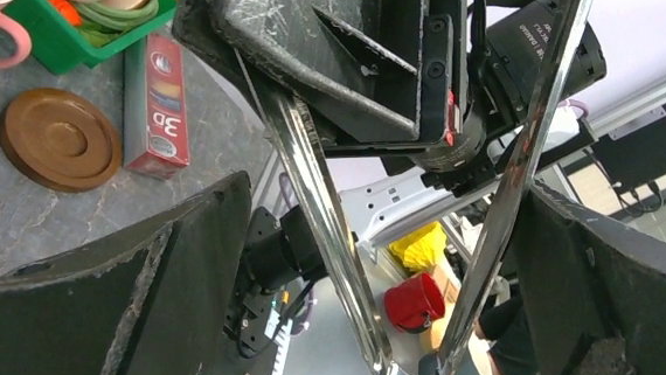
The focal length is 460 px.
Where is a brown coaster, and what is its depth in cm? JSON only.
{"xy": [58, 137], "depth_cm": 43.3}
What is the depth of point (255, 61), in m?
0.105
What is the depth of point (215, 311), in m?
0.117
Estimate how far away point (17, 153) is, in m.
0.386
